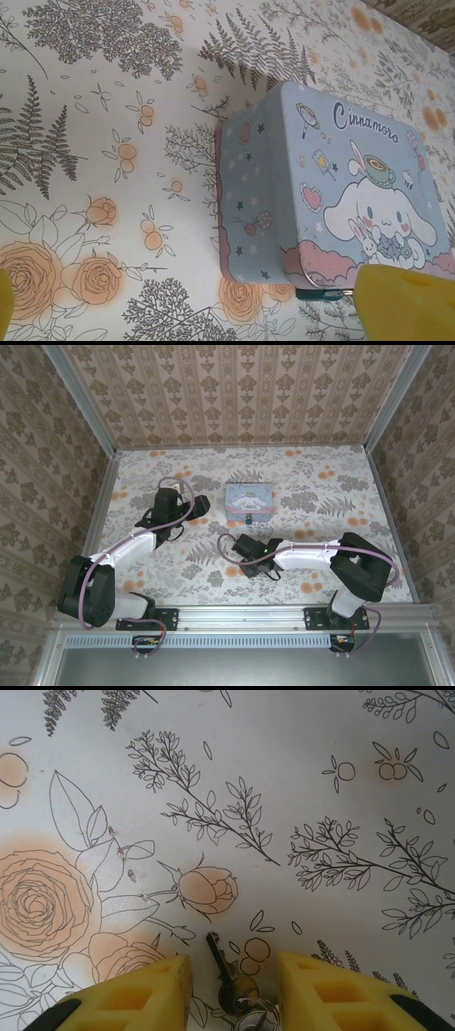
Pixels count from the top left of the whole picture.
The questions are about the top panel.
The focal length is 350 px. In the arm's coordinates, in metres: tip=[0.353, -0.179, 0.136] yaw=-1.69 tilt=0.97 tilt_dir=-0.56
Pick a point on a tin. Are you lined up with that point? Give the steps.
Tin: pixel (333, 191)
Where the gripper would land if lowered straight down: (68, 292)
Offset right in the image ≈ 0.136 m
Offset up in the image ≈ 0.057 m
Image right, in the arm's axes = (cos(yaw), sin(yaw)) = (cos(-1.69), sin(-1.69)) = (-0.119, -0.993)
Image up, in the arm's axes = (-sin(yaw), cos(yaw)) = (0.993, -0.119)
Move = offset right × image right + offset up × image up = 0.136 × (-0.119, -0.993) + 0.057 × (0.993, -0.119) = (0.040, -0.142) m
Goal = tip + move = (0.353, -0.179) + (0.040, -0.142) = (0.393, -0.321) m
Distance to move = √(0.040² + (-0.142)²) = 0.148 m
Lined up (within 0.02 m)? 0.148 ≥ 0.02, so no
